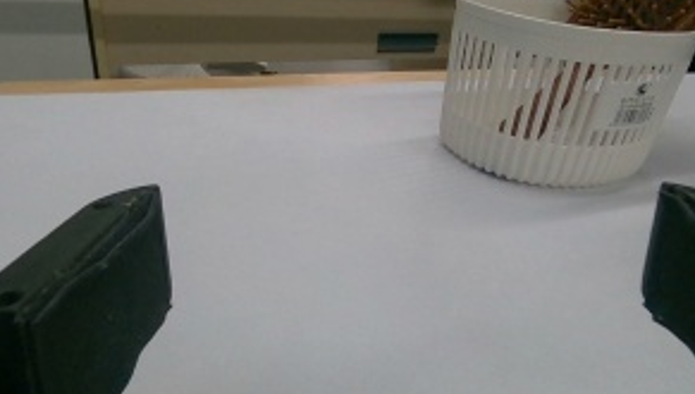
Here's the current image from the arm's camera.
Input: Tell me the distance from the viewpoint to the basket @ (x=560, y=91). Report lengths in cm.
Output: Maybe 28.9 centimeters.
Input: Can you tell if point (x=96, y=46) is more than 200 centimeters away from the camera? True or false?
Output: False.
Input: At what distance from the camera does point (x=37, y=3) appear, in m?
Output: It's roughly 1.182 meters from the lens.
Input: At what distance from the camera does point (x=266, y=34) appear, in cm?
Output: Around 145.6 centimeters.
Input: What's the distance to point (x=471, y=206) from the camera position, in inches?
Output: Approximately 11.7 inches.
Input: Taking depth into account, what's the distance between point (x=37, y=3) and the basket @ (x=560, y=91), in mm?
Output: I get 1288 millimeters.
